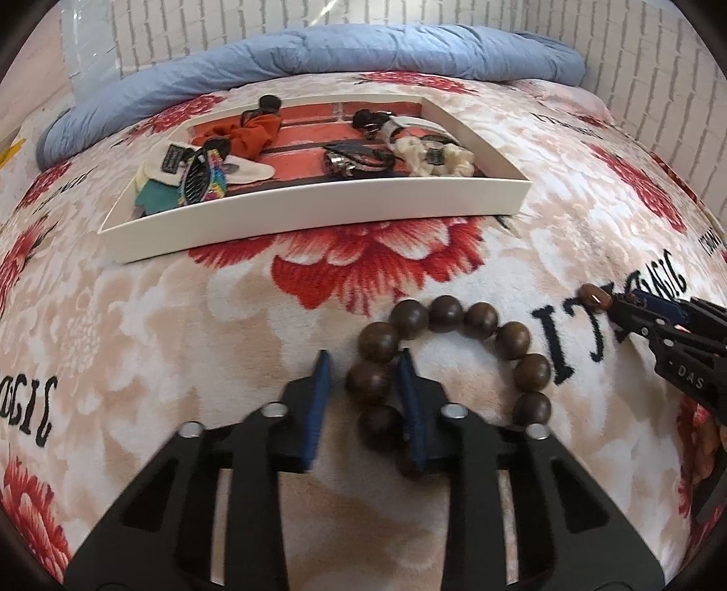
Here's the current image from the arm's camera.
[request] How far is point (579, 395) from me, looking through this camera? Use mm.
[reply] 110 millimetres
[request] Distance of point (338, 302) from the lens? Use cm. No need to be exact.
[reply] 15 centimetres
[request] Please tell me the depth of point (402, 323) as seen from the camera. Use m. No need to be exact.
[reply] 0.13 metres
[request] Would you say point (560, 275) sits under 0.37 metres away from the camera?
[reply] yes
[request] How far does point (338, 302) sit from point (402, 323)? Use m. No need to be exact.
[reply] 0.04 metres
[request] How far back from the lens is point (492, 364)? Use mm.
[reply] 127 millimetres
